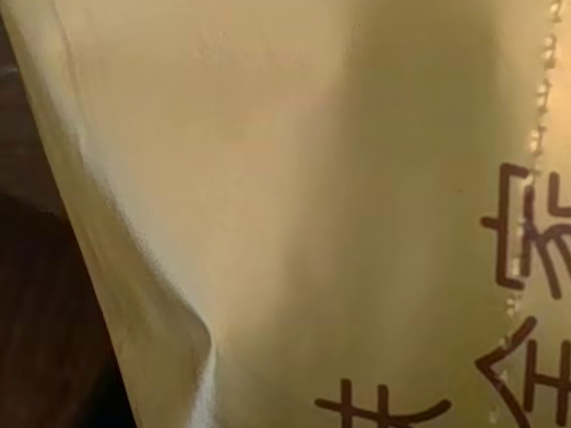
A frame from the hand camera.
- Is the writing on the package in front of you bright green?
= No, the writing is dark reddish-brown, not bright green.
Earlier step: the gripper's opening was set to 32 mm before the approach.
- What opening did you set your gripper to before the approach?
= The gripper's opening was set to 32 mm.
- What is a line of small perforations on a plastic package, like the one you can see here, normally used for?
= It is normally used for tearing the package open easily.
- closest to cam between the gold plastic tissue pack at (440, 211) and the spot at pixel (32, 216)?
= gold plastic tissue pack at (440, 211)
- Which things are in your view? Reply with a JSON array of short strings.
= ["shiny gold plastic package", "dark brown background surface"]
